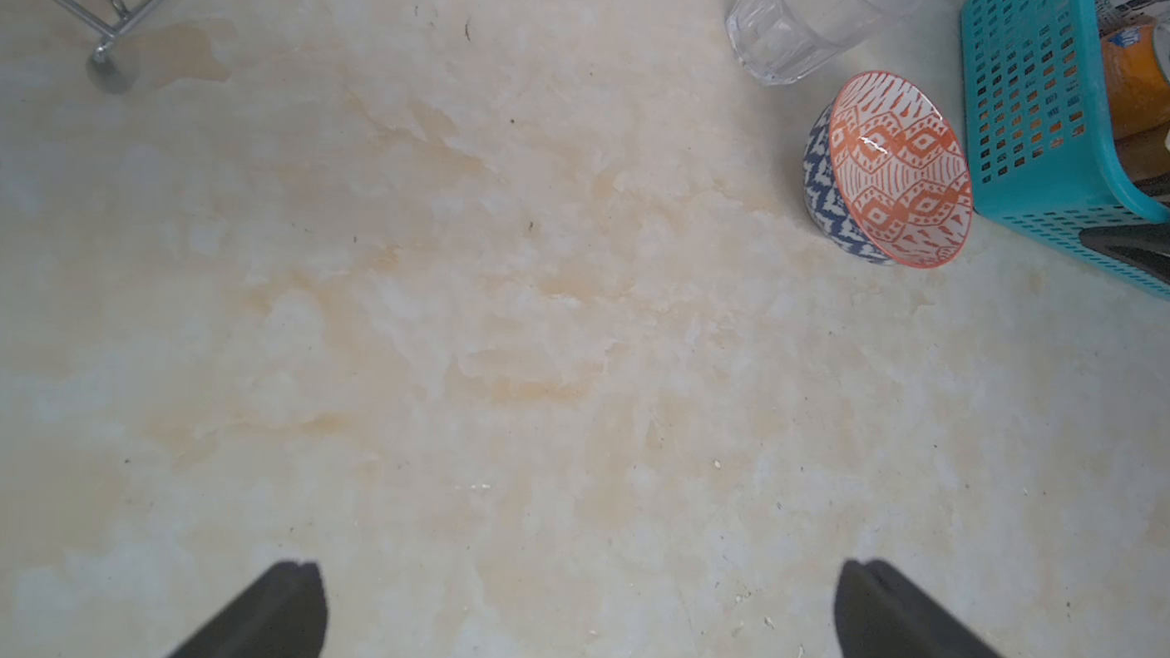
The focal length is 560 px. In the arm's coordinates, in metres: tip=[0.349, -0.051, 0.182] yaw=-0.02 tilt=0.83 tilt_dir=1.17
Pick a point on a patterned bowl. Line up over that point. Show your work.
Patterned bowl: pixel (886, 159)
Spot straight below the gripper: (415, 484)
Offset right in the image ≈ 0.275 m
Offset up in the image ≈ 0.177 m
Image right, in the arm's axes = (cos(yaw), sin(yaw)) = (cos(-0.02), sin(-0.02)) = (1.000, -0.020)
Image up, in the arm's axes = (-sin(yaw), cos(yaw)) = (0.020, 1.000)
Move = offset right · image right + offset up · image up = 0.275 · (1.000, -0.020) + 0.177 · (0.020, 1.000) = (0.279, 0.171) m
Goal = tip + move = (0.349, -0.051) + (0.279, 0.171) = (0.628, 0.120) m
Length of the move = √(0.279² + 0.171²) = 0.327 m
Lined up before moving (within 0.02 m)? 0.327 ≥ 0.02, so no
